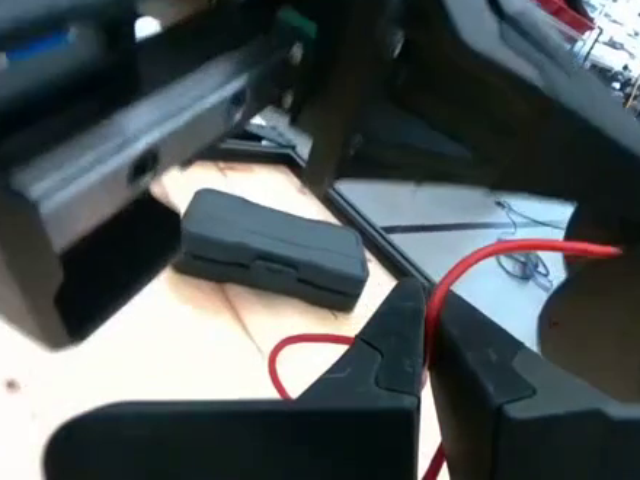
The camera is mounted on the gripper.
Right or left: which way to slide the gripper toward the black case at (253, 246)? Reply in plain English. The black case at (253, 246)? left.
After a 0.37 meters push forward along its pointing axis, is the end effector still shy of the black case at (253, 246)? no
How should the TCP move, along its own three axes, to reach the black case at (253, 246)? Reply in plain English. Go 0.111 meters left, 0.093 meters down and 0.243 meters forward.
